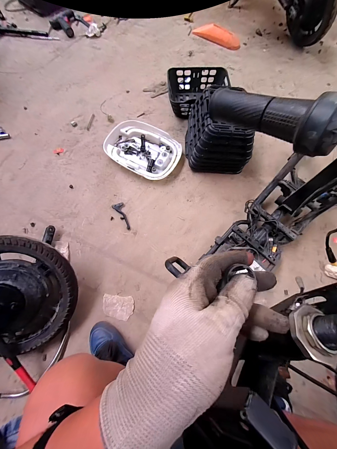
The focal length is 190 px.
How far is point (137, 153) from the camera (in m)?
0.91
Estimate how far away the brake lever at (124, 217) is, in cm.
81.8
